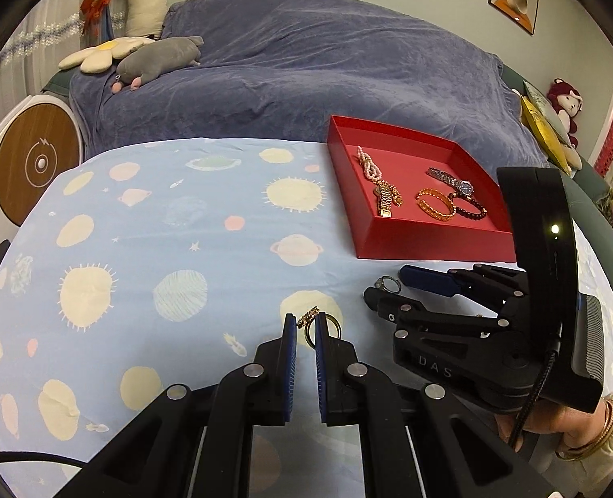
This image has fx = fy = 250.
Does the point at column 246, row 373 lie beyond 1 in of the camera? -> yes
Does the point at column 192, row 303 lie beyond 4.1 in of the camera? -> yes
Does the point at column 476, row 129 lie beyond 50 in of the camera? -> no
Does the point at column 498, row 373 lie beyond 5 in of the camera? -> no
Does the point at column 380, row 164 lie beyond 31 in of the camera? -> no
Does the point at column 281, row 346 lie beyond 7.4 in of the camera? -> no
